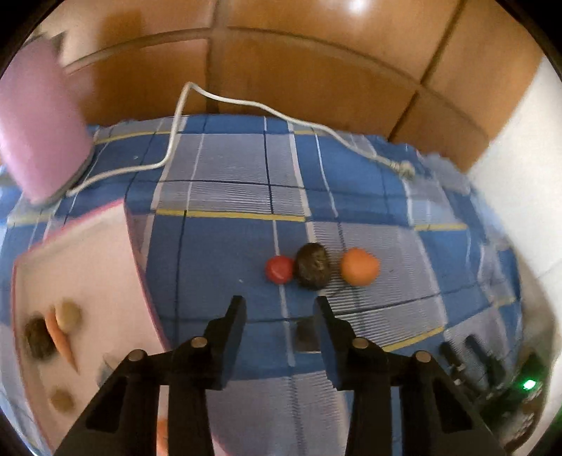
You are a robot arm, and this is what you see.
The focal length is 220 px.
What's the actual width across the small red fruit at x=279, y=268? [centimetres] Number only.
2.5
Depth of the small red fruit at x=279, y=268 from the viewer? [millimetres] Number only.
186
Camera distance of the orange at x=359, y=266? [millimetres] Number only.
192
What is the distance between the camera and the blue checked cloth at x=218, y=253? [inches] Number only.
7.9
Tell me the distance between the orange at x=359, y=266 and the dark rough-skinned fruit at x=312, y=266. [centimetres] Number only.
4.9
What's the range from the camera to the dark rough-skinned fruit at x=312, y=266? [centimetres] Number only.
18.1
